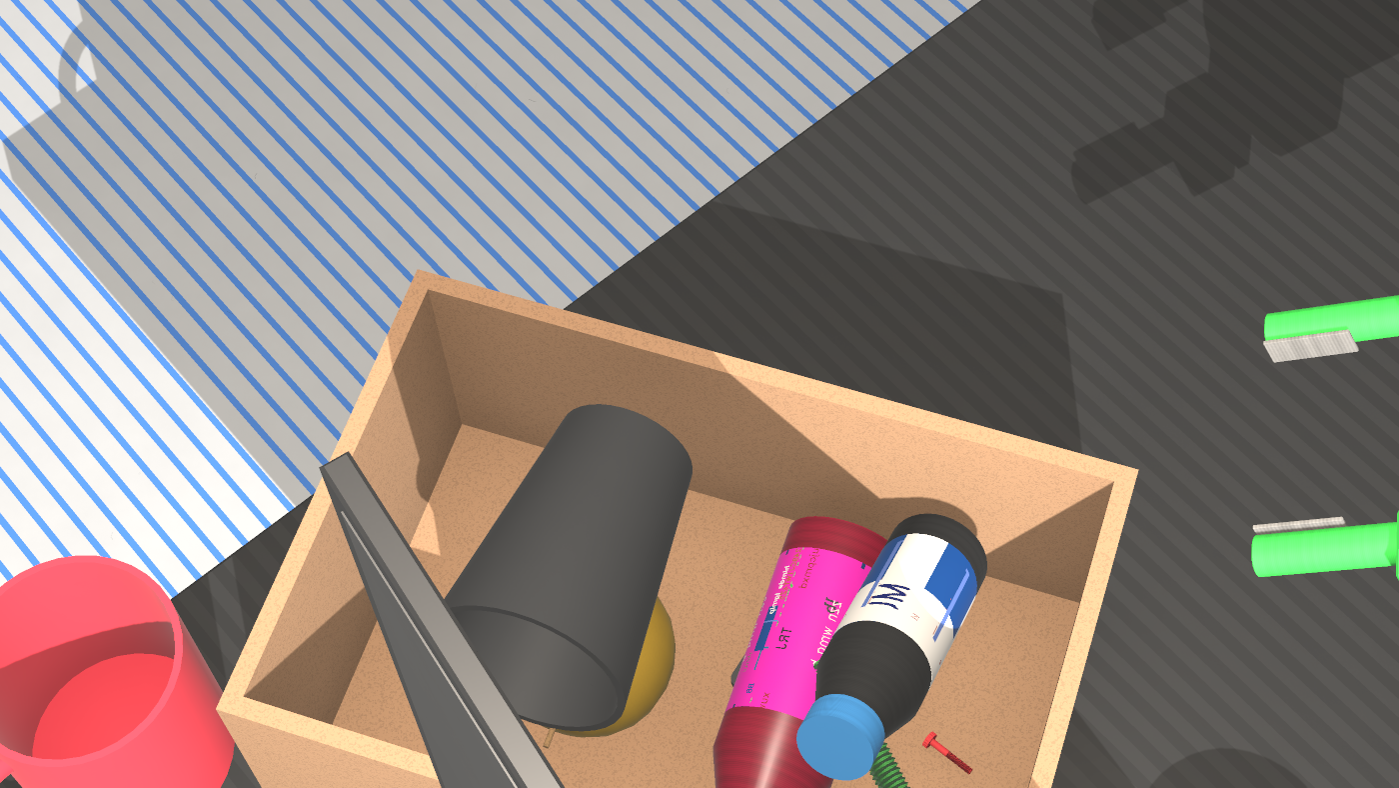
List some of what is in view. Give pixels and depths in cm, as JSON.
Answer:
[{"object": "bottle", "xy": [891, 643], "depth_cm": 87.5}]

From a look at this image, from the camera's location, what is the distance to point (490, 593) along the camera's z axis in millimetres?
842

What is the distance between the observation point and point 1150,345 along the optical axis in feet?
3.474

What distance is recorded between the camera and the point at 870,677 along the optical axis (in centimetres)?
86.4

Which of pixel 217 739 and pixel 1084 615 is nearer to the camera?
pixel 1084 615

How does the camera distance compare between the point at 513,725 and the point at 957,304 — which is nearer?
the point at 513,725

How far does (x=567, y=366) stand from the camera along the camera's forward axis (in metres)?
0.962

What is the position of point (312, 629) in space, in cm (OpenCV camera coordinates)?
(-15.3, 9.3, 91.9)

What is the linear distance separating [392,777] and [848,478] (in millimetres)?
231

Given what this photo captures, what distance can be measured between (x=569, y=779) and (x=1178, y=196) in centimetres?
40.0

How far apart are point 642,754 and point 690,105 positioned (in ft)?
4.271

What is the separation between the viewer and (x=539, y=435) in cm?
103.0

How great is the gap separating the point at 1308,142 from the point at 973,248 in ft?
0.565

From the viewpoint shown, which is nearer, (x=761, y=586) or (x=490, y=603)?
(x=490, y=603)

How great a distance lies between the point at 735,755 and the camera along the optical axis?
0.919m

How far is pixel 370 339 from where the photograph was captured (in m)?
2.087

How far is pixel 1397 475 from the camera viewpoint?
1.024 m

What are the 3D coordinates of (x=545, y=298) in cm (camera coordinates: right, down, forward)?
(-14.0, -8.6, 210.3)
